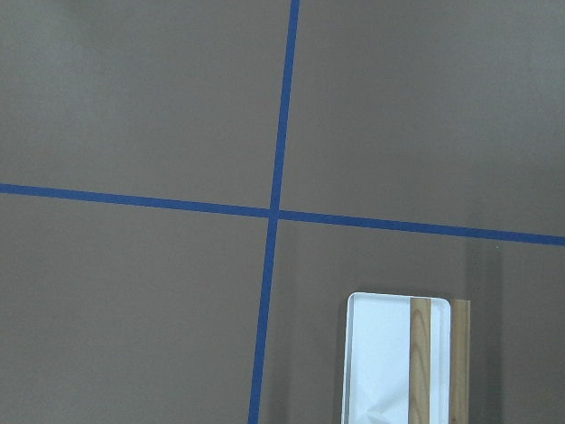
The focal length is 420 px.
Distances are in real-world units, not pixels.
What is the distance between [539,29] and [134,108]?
48.3 cm

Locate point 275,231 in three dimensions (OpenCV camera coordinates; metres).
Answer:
(-0.007, 0.021, 0.454)

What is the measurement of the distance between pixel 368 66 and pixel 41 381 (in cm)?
49.0

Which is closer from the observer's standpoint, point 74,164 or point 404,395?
point 404,395

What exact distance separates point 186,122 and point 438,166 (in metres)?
0.286

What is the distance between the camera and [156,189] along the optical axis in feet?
1.513

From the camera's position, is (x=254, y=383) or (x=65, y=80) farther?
(x=65, y=80)

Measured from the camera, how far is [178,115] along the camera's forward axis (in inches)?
18.74

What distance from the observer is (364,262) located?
1.471 feet

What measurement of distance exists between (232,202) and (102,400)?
0.241 metres

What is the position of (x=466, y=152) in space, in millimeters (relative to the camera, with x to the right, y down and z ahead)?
(205, -67, 469)

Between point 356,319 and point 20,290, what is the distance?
1.163ft

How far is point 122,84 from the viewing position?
1.582ft

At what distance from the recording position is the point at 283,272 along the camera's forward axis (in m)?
0.446

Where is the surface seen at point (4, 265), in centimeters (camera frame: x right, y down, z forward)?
(-29.6, 5.7, 44.6)

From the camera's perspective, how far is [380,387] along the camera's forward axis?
42.5cm

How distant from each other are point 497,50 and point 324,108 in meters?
0.217

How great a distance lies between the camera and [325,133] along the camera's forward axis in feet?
1.551

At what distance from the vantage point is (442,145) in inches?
18.52

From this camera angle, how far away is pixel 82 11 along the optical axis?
19.64 inches
